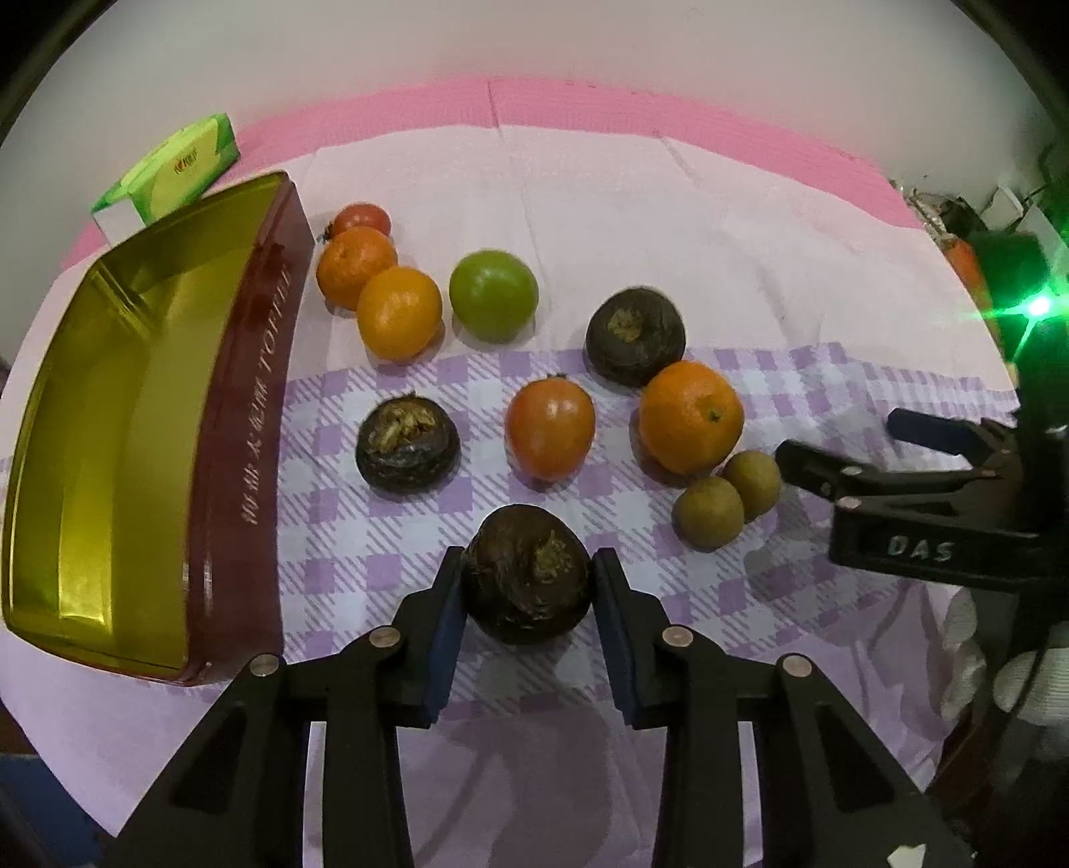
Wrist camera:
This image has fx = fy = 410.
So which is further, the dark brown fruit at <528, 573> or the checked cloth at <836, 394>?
The checked cloth

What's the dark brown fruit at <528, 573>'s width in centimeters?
About 3.4 centimetres

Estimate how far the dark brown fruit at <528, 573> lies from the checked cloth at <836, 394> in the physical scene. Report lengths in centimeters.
About 18.0 centimetres

